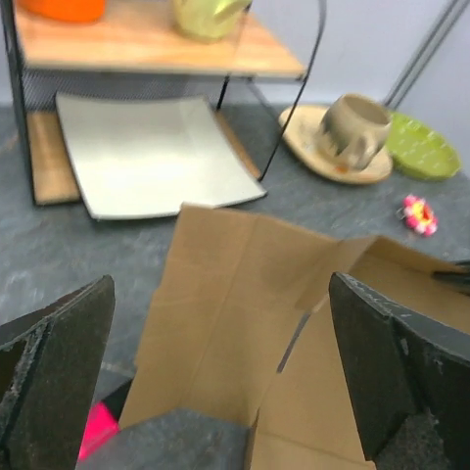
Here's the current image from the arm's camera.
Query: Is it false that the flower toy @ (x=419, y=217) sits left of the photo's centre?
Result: yes
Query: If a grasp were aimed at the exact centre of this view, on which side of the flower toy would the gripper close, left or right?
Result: left
